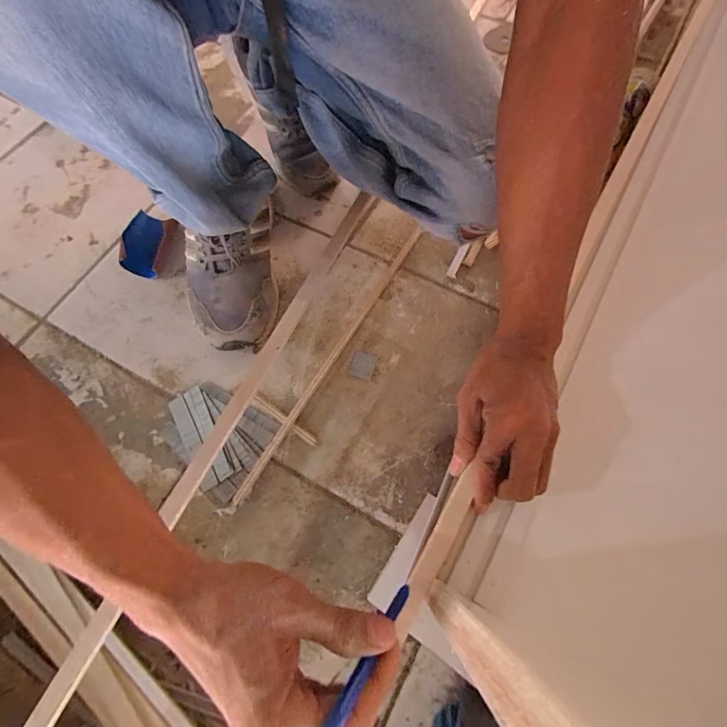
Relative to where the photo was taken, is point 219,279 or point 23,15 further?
point 219,279

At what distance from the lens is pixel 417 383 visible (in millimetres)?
456

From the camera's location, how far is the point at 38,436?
21.9 cm

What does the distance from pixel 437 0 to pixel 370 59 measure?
0.077m

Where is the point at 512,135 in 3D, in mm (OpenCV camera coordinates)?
(108, -166, 275)

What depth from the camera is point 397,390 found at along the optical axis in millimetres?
453

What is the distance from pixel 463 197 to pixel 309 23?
194 millimetres

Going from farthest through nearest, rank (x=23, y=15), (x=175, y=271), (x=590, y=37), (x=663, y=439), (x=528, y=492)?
(x=663, y=439) > (x=175, y=271) > (x=528, y=492) > (x=590, y=37) > (x=23, y=15)

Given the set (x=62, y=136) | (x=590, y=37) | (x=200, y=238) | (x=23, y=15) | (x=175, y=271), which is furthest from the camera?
(x=62, y=136)

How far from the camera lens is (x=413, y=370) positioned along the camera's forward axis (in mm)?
463

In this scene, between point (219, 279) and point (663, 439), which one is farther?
point (663, 439)

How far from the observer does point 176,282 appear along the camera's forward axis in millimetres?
525

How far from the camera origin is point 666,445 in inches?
22.67

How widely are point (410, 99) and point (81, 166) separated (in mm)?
603

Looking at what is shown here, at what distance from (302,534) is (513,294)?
0.313 m

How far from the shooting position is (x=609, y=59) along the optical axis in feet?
0.752

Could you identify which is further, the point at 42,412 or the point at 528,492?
the point at 528,492

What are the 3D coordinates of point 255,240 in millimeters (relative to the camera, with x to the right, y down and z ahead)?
(-133, -151, 465)

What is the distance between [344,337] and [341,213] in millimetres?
215

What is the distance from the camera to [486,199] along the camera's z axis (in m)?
0.327

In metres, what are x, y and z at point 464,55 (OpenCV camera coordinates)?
(0.086, -0.262, 0.323)

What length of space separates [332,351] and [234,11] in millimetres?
349

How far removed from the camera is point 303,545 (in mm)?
390
